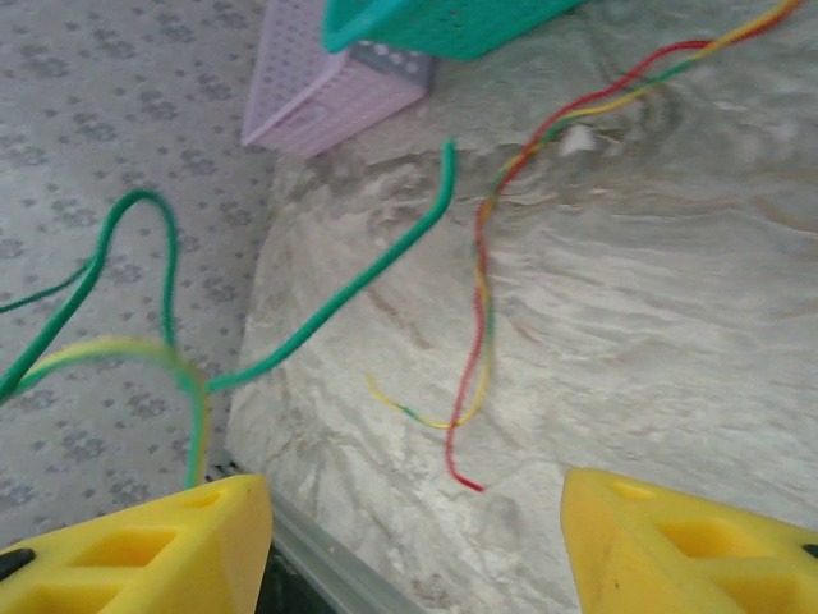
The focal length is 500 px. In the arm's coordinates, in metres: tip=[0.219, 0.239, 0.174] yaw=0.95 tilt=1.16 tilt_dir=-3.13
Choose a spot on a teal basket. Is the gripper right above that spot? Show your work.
Teal basket: at (447, 28)
Going straight down, the gripper lands at: (770, 497)
Gap right in the picture: about -0.089 m
Gap up in the picture: about 0.286 m
Picture right, in the arm's axes = (cos(yaw), sin(yaw)) = (cos(0.95), sin(0.95)) = (0.582, 0.813)
Picture up, in the arm's axes = (-sin(yaw), cos(yaw)) = (-0.813, 0.582)
Move = gap right * picture right + gap up * picture up = -0.089 * (0.582, 0.813) + 0.286 * (-0.813, 0.582) = (-0.284, 0.094) m
New position = tip + move = (0.219, 0.239) + (-0.284, 0.094) = (-0.065, 0.333) m
Distance to move = sqrt((-0.284)^2 + 0.094^2) = 0.299 m
Lined up (within 0.02 m)? 0.299 >= 0.02, so no
